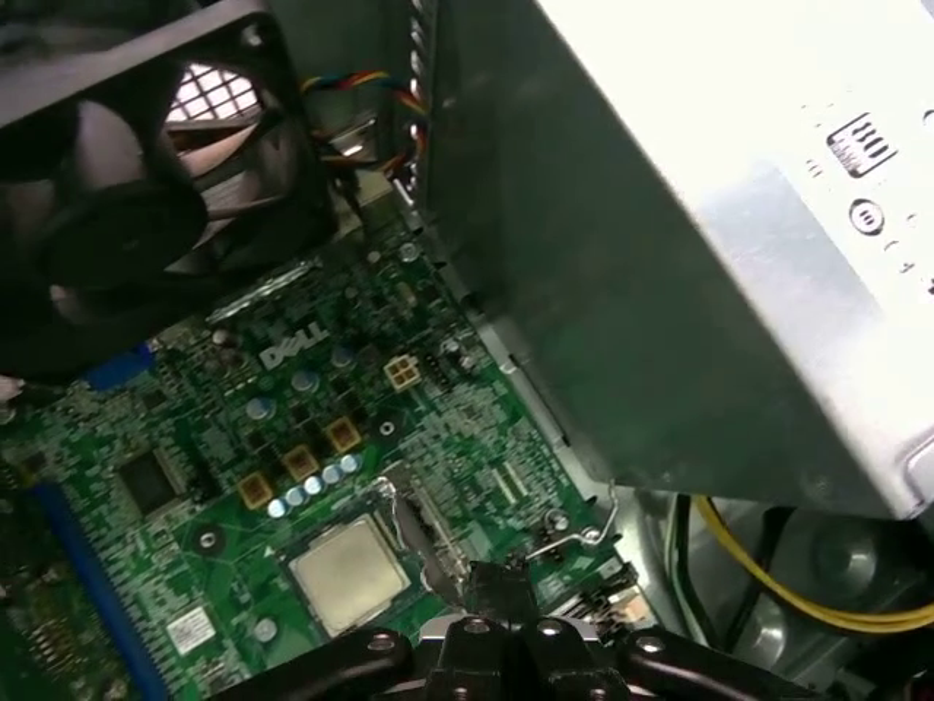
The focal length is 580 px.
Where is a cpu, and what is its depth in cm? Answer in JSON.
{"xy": [346, 573], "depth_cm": 20.4}
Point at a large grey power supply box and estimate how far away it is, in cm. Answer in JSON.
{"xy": [701, 291], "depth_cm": 10.0}
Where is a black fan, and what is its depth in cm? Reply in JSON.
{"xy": [133, 192], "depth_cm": 11.5}
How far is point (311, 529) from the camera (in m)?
0.208
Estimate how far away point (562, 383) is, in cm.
20.0
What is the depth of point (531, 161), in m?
0.130
